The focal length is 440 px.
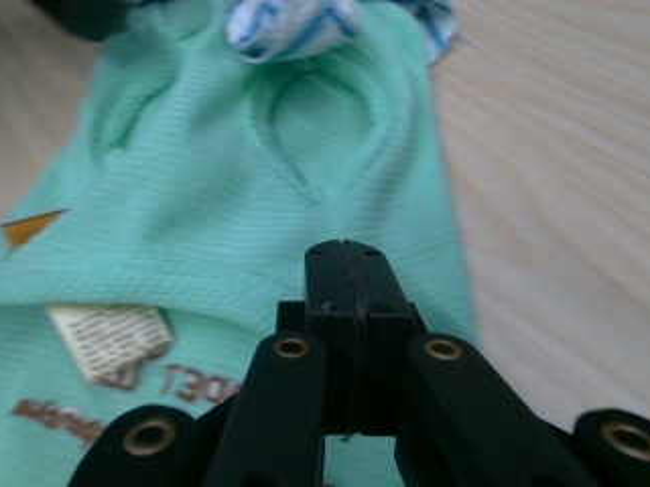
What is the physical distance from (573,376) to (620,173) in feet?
0.24

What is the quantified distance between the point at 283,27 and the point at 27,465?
0.16m

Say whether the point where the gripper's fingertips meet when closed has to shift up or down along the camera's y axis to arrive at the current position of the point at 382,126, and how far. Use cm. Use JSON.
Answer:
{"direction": "up", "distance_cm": 5.0}

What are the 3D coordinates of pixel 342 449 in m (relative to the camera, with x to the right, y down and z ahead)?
(0.004, 0.046, 0.098)

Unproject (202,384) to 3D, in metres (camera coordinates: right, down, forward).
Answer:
(-0.031, 0.036, 0.110)

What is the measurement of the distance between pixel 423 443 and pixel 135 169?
12.9 cm

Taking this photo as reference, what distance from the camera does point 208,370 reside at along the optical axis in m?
0.11

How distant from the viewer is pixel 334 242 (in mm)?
99

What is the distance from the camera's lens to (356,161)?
16.0 cm

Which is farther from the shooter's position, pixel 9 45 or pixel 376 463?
pixel 9 45

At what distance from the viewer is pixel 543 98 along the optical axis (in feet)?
0.57

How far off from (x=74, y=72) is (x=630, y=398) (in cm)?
24.0

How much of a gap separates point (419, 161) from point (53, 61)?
17.2cm

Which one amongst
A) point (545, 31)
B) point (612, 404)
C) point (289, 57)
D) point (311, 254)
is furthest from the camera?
point (545, 31)

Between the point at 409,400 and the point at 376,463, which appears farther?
the point at 376,463

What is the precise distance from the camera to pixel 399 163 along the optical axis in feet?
0.52

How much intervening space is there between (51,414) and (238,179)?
9.4 cm

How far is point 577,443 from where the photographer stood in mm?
57

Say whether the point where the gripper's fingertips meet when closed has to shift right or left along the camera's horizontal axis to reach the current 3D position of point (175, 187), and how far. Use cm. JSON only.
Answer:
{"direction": "left", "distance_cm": 5.2}

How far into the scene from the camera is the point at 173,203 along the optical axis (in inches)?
5.75

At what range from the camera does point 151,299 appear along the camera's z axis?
0.416 feet

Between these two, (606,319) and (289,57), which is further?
(289,57)

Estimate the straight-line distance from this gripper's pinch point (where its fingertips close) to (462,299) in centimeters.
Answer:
4.9

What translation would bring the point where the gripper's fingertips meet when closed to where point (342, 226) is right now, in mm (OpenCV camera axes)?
(4, -12, 24)

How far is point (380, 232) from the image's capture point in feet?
0.47

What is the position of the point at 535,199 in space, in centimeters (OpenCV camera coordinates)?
(7.1, -1.5, 15.4)

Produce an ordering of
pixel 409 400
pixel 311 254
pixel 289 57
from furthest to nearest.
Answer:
pixel 289 57 → pixel 311 254 → pixel 409 400
